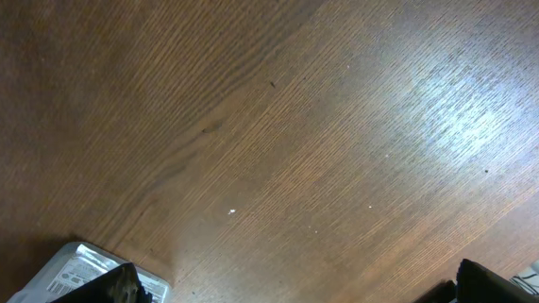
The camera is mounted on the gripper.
the printed packet at column 77, row 275 left/right of gripper = Left.
fingers to the printed packet at column 77, row 275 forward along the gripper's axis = 12.3 centimeters.
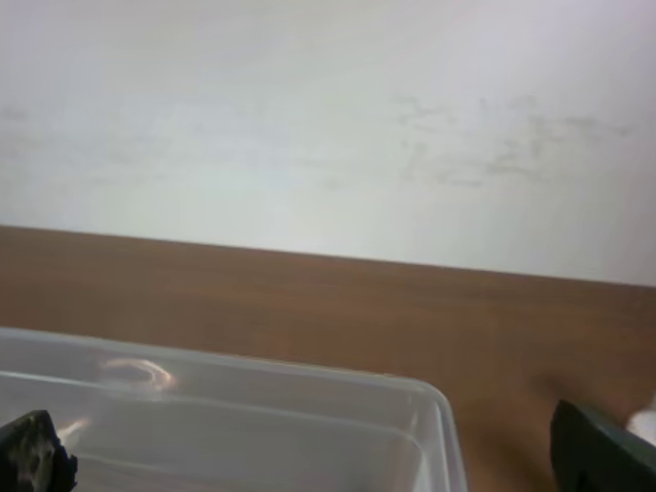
the container at column 189, row 359 left/right of gripper = Left.
fingers to the container at column 189, row 359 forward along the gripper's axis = 16.2 centimeters.
